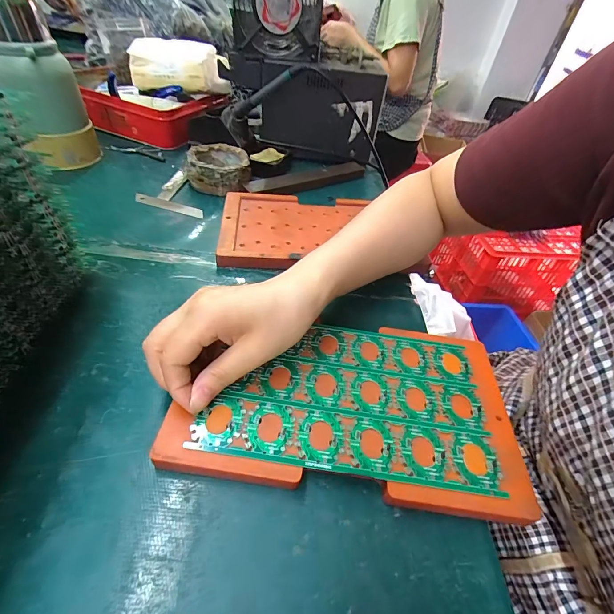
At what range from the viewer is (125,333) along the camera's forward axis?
0.937 feet

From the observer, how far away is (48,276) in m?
0.271

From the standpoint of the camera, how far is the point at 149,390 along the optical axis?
25.2 centimetres

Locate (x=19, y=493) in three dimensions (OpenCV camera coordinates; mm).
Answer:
(-167, 108, 196)

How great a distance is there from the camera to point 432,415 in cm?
24.4

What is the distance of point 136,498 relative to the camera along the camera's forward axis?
201 millimetres

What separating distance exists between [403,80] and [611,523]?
3.999 ft

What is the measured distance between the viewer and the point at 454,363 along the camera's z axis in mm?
280

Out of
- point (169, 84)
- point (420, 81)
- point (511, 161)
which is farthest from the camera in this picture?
point (420, 81)

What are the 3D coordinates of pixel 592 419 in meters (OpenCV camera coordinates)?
(0.159, 0.063, 0.188)

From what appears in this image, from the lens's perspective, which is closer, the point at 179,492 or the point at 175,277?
the point at 179,492

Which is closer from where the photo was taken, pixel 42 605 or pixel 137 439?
pixel 42 605

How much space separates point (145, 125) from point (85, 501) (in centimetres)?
52.8

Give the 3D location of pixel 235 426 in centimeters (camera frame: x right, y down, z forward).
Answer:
(-4.7, 7.9, 22.3)

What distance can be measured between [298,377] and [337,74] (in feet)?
1.479

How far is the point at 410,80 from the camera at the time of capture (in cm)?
106.7

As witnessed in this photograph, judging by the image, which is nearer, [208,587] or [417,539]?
[208,587]

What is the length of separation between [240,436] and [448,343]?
7.52 inches

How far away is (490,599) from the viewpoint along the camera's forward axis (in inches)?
7.27

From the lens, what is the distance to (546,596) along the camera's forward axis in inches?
9.07

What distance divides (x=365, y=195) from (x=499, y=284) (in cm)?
80.7

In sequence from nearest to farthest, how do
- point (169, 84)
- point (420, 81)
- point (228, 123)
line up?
1. point (228, 123)
2. point (169, 84)
3. point (420, 81)

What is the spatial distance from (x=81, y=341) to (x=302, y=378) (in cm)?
18.2
